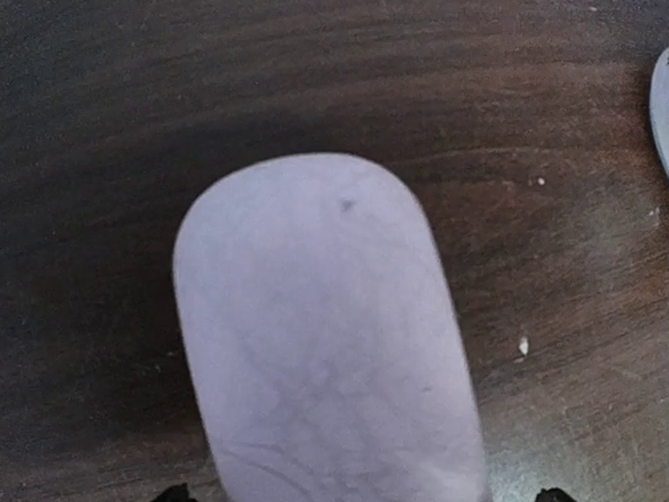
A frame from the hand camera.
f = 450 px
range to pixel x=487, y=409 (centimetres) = 12.7
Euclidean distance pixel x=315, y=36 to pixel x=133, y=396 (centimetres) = 12.5
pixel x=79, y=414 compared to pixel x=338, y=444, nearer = pixel x=338, y=444
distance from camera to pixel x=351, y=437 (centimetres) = 8.1
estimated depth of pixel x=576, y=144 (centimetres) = 13.6
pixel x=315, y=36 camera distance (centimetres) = 13.4
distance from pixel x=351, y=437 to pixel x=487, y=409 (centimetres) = 6.5
